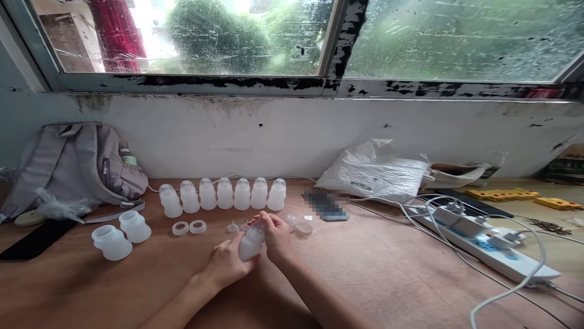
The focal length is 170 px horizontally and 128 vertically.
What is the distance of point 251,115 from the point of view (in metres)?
0.563

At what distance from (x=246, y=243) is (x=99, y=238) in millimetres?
299

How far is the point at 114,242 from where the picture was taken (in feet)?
0.815

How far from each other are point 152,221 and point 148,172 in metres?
0.332

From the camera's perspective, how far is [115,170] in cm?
38.6

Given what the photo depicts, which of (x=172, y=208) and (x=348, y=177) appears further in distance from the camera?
(x=348, y=177)

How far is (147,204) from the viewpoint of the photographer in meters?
0.441

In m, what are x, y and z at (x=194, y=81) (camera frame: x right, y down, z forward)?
(-0.303, -0.355, 0.473)

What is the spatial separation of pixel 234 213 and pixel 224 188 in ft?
0.361

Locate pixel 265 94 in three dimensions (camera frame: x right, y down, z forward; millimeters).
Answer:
(-90, -318, 581)

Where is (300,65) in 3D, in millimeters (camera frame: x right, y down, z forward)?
(23, -421, 579)

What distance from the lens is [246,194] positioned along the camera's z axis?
47.7cm

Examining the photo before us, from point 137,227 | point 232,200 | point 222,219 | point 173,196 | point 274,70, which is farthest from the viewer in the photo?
point 274,70

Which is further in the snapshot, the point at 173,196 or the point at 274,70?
the point at 274,70

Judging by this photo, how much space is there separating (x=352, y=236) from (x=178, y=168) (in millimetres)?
652

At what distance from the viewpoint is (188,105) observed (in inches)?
18.75

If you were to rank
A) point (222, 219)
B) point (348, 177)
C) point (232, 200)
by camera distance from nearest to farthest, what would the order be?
1. point (222, 219)
2. point (232, 200)
3. point (348, 177)

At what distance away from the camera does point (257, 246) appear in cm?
32.1

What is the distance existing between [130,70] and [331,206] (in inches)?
102.26

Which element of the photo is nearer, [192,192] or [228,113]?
[192,192]

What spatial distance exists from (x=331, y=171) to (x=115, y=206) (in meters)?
0.764

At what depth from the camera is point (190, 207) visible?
1.403 feet

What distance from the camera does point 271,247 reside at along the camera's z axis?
1.005ft
